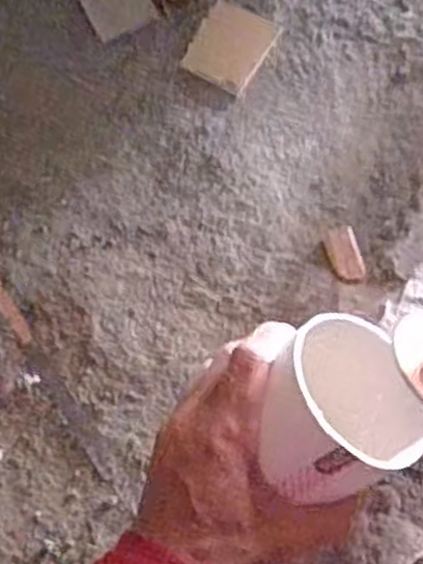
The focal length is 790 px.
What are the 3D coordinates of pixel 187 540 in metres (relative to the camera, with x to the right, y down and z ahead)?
(-0.012, 0.124, 0.376)

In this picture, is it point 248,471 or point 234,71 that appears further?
point 234,71

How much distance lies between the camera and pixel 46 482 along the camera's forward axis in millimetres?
524

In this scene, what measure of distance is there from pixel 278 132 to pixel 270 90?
3.4 cm

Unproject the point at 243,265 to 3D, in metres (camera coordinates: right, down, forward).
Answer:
(0.022, -0.011, 0.557)

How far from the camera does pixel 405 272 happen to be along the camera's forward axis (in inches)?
20.29

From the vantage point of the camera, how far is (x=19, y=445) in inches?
20.99

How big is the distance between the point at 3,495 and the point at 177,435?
0.187 m

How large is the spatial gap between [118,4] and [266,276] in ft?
0.793

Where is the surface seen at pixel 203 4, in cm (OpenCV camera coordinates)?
(-0.5, -21.0, 61.5)

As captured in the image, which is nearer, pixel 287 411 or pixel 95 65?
pixel 287 411

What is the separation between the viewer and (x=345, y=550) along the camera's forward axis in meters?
0.456

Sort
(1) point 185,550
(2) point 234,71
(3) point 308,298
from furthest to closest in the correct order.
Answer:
(2) point 234,71 > (3) point 308,298 > (1) point 185,550

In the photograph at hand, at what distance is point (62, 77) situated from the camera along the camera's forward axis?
608 mm

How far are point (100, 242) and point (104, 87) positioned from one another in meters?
0.121

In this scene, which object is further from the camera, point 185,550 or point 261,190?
point 261,190

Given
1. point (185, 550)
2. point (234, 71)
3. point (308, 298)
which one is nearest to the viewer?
point (185, 550)

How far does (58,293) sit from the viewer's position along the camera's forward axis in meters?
0.557

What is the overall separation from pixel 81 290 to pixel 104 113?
136 mm

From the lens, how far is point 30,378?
54.4cm

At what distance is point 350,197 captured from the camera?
565mm

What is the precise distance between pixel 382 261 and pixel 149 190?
173 millimetres

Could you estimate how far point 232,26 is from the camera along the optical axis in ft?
2.003
